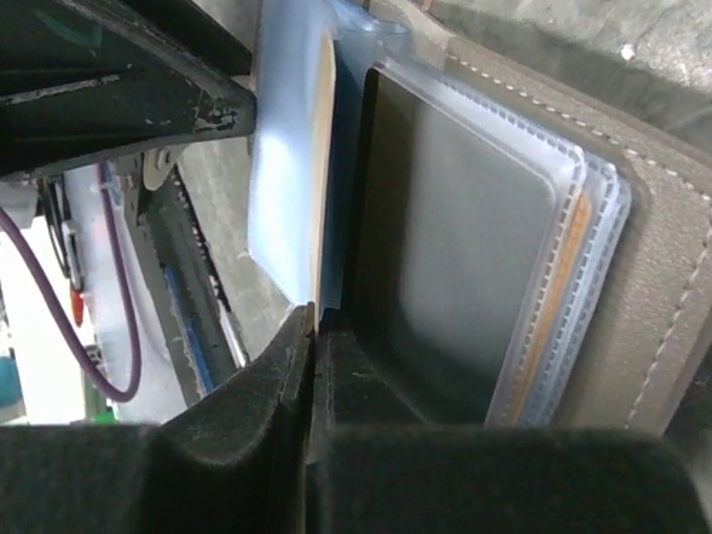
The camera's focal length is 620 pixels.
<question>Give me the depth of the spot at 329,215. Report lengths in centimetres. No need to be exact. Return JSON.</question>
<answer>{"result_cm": 15}</answer>
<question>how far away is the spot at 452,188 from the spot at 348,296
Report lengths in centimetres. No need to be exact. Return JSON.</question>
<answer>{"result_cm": 5}</answer>
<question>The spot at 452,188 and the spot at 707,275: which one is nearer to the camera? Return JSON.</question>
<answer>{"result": "spot at 707,275"}</answer>
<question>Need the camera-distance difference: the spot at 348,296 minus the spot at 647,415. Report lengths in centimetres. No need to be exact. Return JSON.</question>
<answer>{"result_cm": 7}</answer>
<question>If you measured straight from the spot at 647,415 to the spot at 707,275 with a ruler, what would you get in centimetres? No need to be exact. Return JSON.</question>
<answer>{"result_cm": 2}</answer>
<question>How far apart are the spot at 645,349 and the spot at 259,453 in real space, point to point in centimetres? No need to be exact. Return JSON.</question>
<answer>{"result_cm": 6}</answer>
